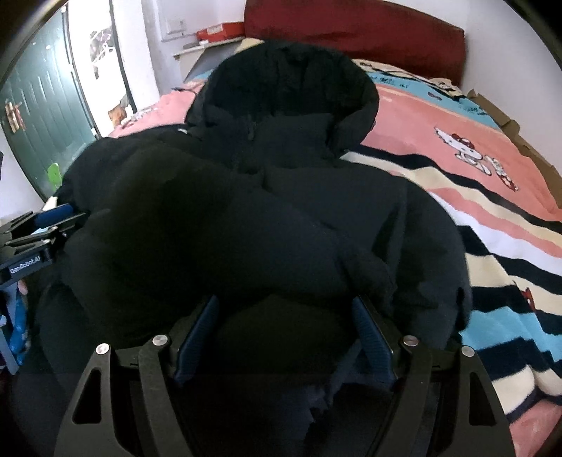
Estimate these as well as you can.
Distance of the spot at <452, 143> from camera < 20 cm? No
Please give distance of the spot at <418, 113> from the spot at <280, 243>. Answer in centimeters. 67.6 cm
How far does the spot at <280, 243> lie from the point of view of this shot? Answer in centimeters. 11.1 cm
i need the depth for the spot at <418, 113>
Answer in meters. 0.487 m
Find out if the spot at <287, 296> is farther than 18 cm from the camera No
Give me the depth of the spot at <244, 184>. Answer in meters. 0.127 m
